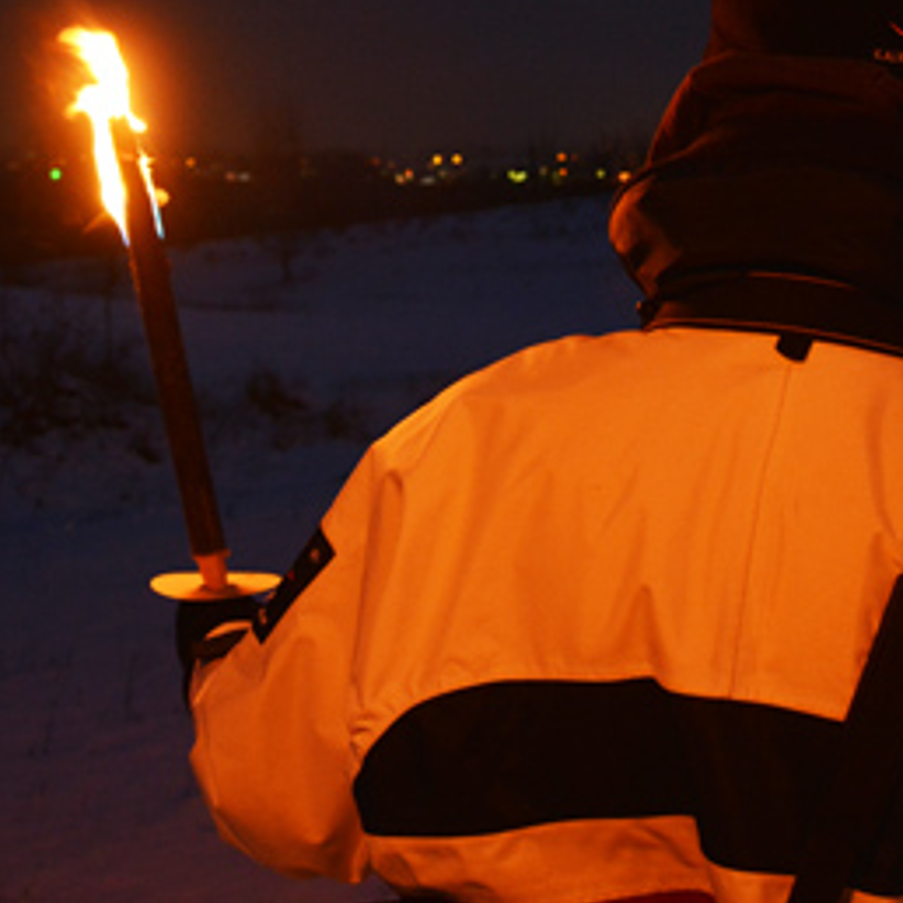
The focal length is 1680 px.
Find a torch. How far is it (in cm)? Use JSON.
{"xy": [159, 316], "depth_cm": 104.0}
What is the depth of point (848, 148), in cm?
90.5
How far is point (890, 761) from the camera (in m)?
0.856
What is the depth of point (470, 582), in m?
0.939
